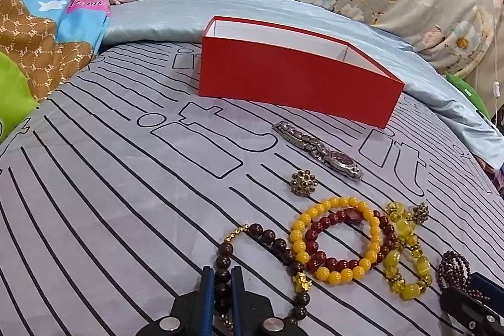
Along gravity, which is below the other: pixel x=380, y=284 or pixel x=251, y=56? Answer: Pixel x=380, y=284 is lower.
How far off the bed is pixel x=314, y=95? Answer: Its height is 0.019 m.
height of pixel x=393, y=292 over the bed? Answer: Its height is 0.000 m.
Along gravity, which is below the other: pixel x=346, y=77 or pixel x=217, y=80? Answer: Pixel x=217, y=80 is lower.
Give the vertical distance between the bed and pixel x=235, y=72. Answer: It's 0.030 m up.
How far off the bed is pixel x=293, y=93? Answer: Its height is 0.017 m.
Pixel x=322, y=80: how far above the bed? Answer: It's 0.039 m up.
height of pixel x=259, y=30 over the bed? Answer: It's 0.046 m up.
